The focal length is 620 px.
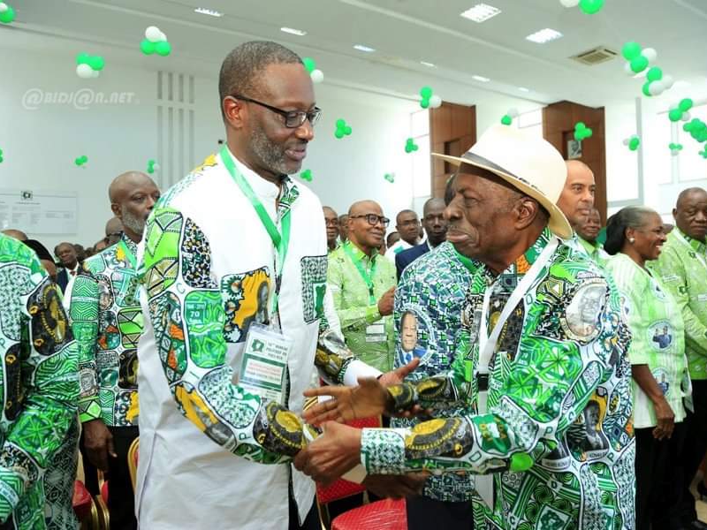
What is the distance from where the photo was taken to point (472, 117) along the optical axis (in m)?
15.6

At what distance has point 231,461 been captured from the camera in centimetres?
146

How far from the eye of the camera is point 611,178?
14.7 meters

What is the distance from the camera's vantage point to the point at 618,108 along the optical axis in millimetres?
14578

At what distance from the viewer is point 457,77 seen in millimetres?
13430

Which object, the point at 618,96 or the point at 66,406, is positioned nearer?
the point at 66,406

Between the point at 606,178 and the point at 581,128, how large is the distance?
6.98ft

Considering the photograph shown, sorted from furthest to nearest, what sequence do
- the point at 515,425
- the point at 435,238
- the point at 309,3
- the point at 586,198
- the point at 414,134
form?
the point at 414,134 → the point at 309,3 → the point at 435,238 → the point at 586,198 → the point at 515,425

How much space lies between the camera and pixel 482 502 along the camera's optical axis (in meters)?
1.65

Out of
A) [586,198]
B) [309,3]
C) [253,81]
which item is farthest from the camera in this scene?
[309,3]

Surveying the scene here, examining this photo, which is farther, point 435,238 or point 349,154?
point 349,154

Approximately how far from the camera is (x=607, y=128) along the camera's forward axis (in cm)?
1463

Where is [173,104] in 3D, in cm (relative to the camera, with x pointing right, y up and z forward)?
(-398, 355, 1370)

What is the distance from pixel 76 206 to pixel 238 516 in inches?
490

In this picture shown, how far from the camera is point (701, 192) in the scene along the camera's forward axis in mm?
4406

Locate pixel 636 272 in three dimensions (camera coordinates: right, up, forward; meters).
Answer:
(1.49, -0.04, 3.26)

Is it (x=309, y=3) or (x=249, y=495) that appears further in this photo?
(x=309, y=3)

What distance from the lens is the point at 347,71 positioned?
13102mm

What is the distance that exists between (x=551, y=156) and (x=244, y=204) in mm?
754

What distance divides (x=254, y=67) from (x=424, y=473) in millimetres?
1046

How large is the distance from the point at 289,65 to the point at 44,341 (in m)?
0.88

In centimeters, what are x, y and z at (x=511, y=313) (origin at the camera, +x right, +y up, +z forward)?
(36, -11, 141)

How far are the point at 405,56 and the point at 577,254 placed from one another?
11.1 m
